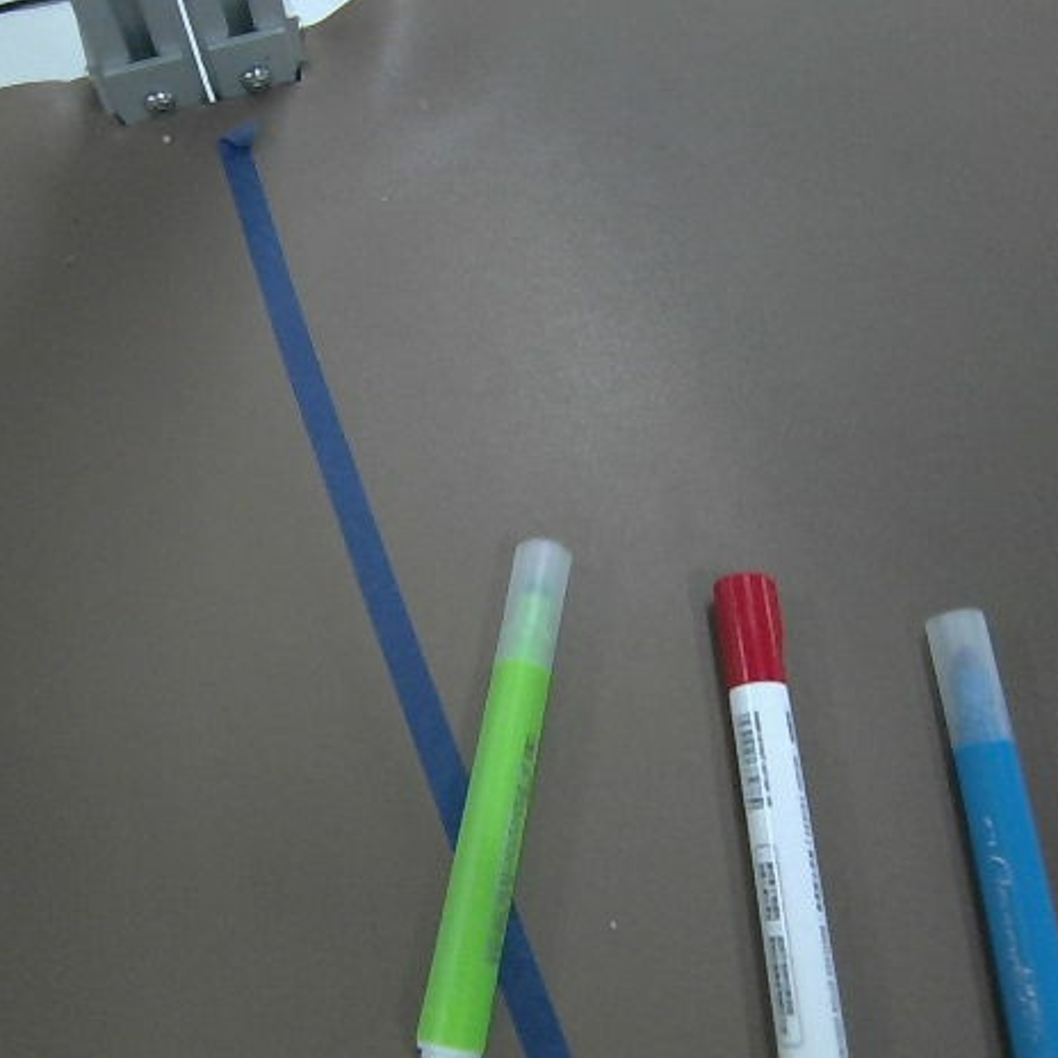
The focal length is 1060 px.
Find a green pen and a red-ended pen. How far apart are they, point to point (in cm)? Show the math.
Green pen: at (486, 863), depth ≈ 25.6 cm
Red-ended pen: at (749, 614), depth ≈ 28.1 cm
Gap across the image ≈ 9.0 cm
Depth gap = 28.1 − 25.6 = 2.5 cm
Distance = √(gap across the image² + depth gap²) = √(9.0² + 2.5²) = 9.3 cm
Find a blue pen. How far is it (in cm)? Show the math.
Pixel: (1038, 999)
Edges: (972, 843), (1035, 830)
Apparent span = √((1035 − 972)² + (843 − 830)²) = 64 px
Physical span ≈ 1.5 cm
Depth = focal length × physical span / apparent span = 1060 × 1.5 / 64 = 24.8 cm
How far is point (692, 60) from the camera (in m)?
0.380
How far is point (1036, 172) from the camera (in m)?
0.360
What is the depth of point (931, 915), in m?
0.263
